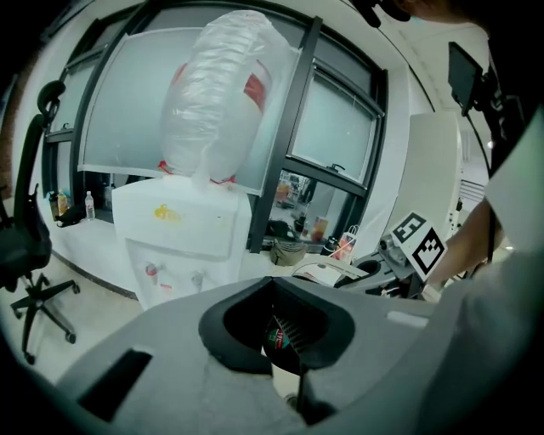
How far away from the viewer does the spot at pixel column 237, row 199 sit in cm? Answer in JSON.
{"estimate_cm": 28.9}
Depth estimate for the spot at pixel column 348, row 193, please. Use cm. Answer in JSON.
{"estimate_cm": 124.8}
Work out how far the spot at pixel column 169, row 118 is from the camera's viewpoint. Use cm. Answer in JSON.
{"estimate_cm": 18.4}
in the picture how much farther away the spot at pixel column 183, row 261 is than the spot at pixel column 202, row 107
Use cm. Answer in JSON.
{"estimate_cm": 8.2}
